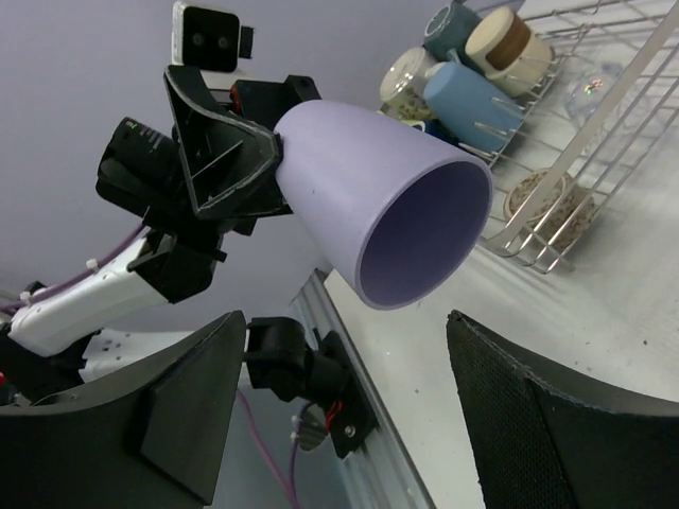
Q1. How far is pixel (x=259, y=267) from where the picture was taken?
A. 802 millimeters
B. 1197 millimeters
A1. A. 802 millimeters

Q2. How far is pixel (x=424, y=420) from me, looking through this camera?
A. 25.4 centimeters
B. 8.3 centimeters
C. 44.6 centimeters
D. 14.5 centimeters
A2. C. 44.6 centimeters

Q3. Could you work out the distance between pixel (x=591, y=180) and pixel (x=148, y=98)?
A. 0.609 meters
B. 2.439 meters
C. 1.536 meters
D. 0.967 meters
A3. A. 0.609 meters

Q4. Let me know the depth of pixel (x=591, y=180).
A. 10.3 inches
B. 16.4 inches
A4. B. 16.4 inches

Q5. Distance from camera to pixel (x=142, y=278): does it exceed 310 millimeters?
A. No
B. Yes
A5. B. Yes

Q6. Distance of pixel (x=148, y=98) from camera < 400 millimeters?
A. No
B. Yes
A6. A. No

